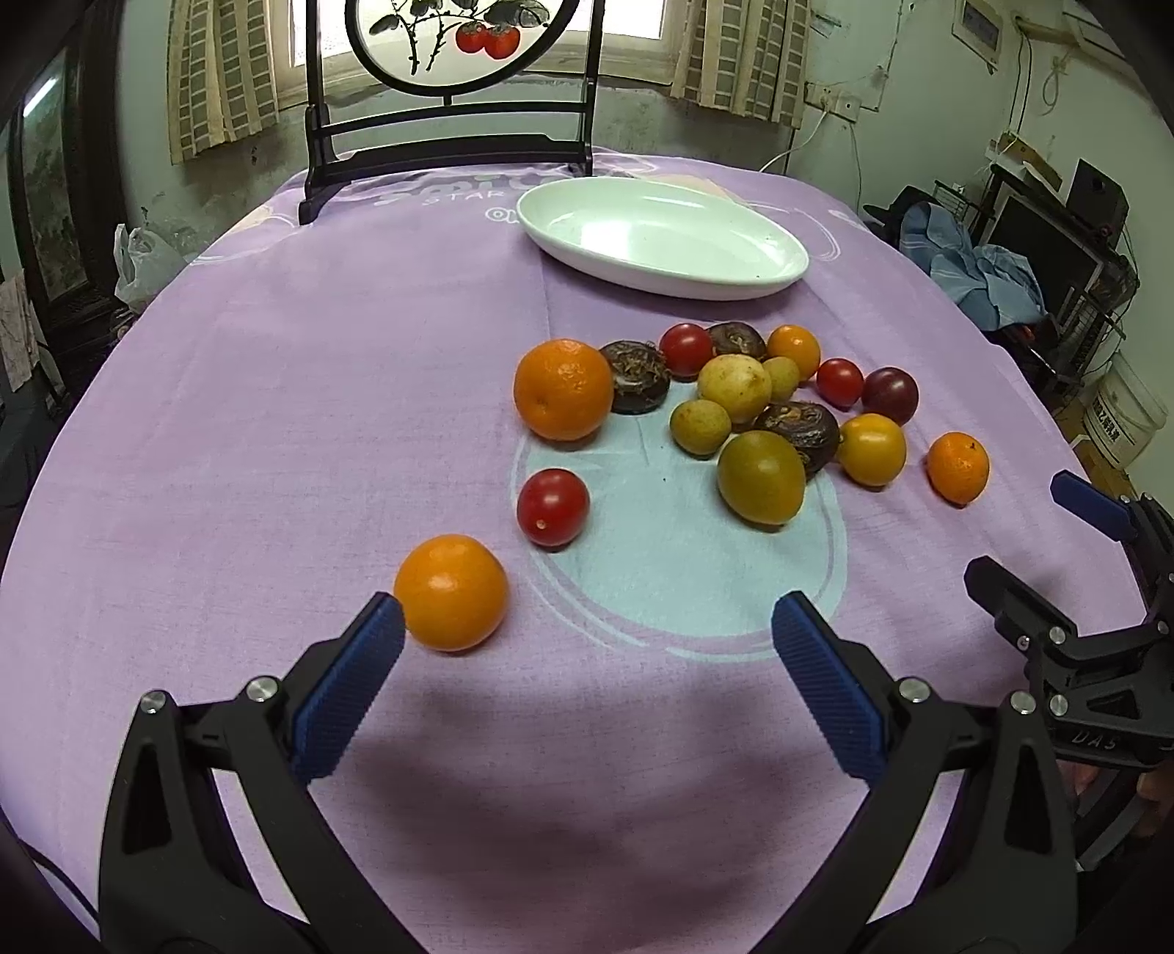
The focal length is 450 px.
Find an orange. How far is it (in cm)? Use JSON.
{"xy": [450, 588], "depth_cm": 12.7}
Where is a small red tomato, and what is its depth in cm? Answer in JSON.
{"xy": [552, 501], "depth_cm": 16.1}
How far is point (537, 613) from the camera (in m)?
0.156
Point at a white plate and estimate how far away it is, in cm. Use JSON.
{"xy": [637, 233], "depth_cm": 37.1}
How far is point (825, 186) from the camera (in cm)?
102.1
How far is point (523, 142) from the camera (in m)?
0.449
